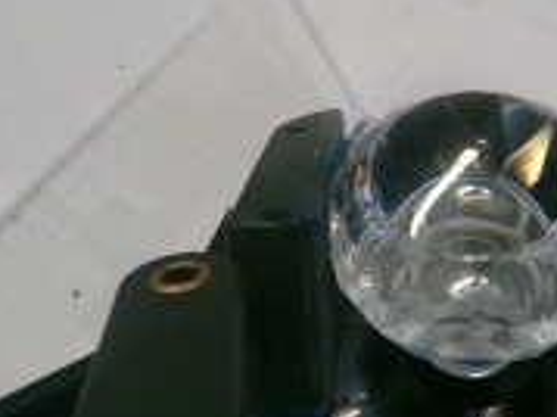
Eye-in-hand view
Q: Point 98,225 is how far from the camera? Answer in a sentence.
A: Point 98,225 is at a depth of 7.1 inches.
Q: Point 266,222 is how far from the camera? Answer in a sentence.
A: Point 266,222 is at a depth of 3.2 inches.
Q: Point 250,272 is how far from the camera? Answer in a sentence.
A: Point 250,272 is at a depth of 3.3 inches.
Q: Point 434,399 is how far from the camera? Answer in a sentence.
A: Point 434,399 is at a depth of 3.9 inches.
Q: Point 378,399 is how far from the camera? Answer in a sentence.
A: Point 378,399 is at a depth of 4.0 inches.
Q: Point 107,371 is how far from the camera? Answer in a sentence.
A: Point 107,371 is at a depth of 2.7 inches.
